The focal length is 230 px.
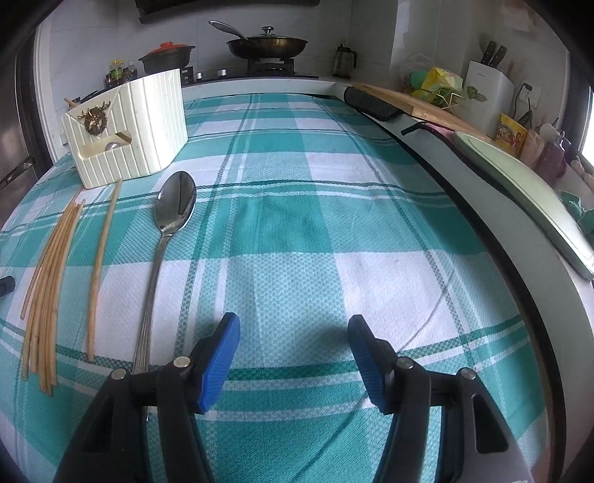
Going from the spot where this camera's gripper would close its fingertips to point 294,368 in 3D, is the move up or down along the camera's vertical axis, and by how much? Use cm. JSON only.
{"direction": "down", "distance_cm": 2.1}

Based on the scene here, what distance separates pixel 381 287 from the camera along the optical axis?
0.14 metres

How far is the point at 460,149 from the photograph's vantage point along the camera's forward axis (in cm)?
18.8

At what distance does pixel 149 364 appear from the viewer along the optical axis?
0.329ft

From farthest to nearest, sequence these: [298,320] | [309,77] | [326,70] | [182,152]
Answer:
[326,70]
[309,77]
[182,152]
[298,320]

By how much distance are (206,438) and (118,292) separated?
0.378 ft

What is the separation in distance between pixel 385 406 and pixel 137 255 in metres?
0.19

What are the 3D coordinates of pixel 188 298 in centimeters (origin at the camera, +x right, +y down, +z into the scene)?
(-6.6, 2.6, 13.1)

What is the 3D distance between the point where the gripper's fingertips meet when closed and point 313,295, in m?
0.02

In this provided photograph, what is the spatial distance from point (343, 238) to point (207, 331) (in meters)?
0.12

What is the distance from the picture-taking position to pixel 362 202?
0.671 feet

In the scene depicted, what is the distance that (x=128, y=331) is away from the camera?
11.1cm

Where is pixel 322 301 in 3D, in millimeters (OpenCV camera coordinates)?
(18, 27, 135)

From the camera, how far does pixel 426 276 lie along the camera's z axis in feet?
0.49

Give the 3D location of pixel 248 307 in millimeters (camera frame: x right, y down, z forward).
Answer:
(-26, 30, 130)

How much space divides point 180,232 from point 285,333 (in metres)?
0.12

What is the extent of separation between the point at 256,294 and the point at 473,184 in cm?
24.5

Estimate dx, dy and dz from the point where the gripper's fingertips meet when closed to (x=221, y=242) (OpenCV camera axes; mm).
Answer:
(-54, -47, 34)

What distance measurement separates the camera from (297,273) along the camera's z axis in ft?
0.48

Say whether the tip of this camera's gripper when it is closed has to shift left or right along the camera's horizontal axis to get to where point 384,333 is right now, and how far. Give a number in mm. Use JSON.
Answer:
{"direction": "right", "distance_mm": 53}

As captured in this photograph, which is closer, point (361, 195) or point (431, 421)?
point (431, 421)

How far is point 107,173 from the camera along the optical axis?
0.21 m

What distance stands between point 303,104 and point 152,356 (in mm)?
583

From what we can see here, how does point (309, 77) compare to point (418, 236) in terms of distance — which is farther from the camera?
point (309, 77)

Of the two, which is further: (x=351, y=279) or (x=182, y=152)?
(x=182, y=152)

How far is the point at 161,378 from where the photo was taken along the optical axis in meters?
0.06

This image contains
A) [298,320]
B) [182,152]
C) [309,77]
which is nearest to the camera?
[298,320]
